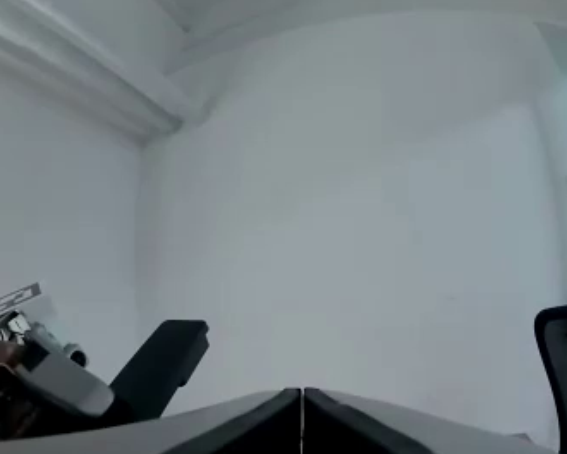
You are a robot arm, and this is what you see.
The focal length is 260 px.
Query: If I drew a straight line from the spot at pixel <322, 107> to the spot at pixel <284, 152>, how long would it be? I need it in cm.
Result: Close to 27.7 cm.
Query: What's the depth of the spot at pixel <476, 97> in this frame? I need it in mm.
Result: That's 911 mm.
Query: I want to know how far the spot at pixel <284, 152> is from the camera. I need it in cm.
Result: I'd say 120.9 cm.
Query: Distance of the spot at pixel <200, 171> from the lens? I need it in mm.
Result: Depth: 1392 mm.
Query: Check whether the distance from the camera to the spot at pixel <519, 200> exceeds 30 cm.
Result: yes
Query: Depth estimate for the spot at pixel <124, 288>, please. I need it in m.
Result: 1.406 m, roughly.
